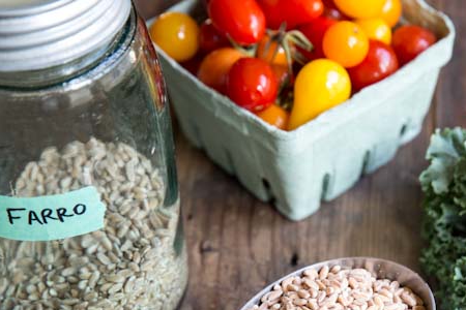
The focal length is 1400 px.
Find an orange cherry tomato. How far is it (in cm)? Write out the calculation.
Position in the image: (176, 35)
Edge pixels: (156, 18), (196, 53)
Size in pixels = √((196 − 156)² + (53 − 18)²) = 53 px
True size ≈ 2.6 cm
Distance from the camera = focal length × true size ÷ size in pixels = 1400 × 2.6 ÷ 53 = 68.7 cm
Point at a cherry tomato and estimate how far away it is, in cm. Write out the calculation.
Position in the image: (319, 90)
Edge pixels: (289, 128), (340, 65)
Size in pixels = √((340 − 289)² + (128 − 65)²) = 81 px
True size ≈ 3.8 cm
Distance from the camera = focal length × true size ÷ size in pixels = 1400 × 3.8 ÷ 81 = 65.7 cm
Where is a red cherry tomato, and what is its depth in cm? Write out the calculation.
Position in the image: (252, 84)
Edge pixels: (239, 60), (264, 107)
Size in pixels = √((264 − 239)² + (107 − 60)²) = 53 px
True size ≈ 2.5 cm
Distance from the camera = focal length × true size ÷ size in pixels = 1400 × 2.5 ÷ 53 = 66.0 cm
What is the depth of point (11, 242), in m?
0.60
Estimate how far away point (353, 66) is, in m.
0.68
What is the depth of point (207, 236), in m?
0.70
